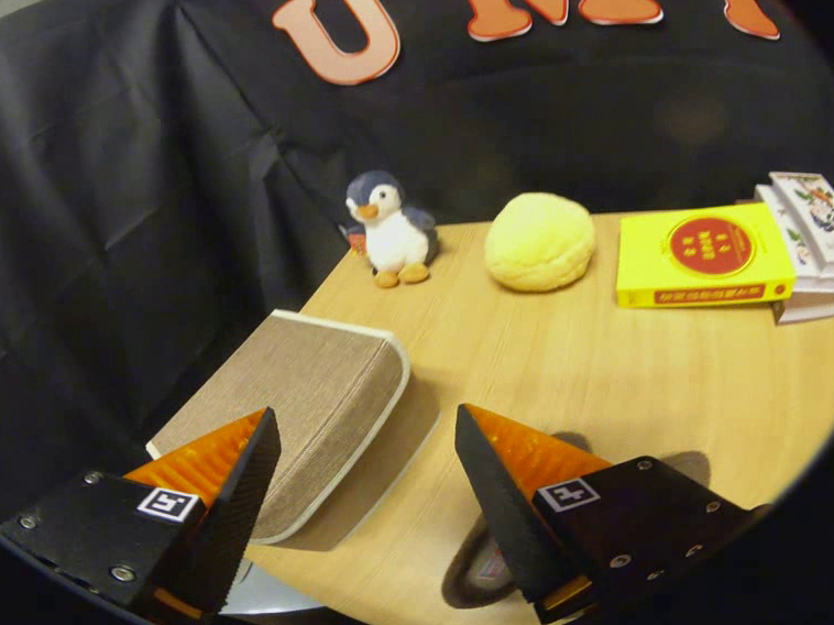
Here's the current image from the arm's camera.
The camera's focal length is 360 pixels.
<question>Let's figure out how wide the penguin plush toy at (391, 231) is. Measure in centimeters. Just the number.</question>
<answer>12.4</answer>
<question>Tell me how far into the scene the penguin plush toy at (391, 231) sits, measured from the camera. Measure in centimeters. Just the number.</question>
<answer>63.7</answer>
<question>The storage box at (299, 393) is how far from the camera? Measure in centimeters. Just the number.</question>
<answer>31.0</answer>
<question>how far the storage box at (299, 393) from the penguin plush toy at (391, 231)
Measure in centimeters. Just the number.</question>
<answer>39.9</answer>
